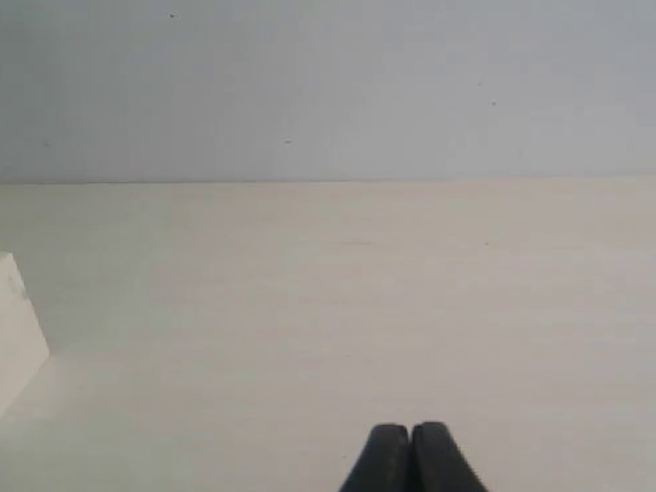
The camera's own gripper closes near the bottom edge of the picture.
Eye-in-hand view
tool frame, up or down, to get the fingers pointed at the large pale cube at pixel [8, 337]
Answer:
down
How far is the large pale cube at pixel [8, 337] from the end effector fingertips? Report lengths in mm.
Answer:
372mm
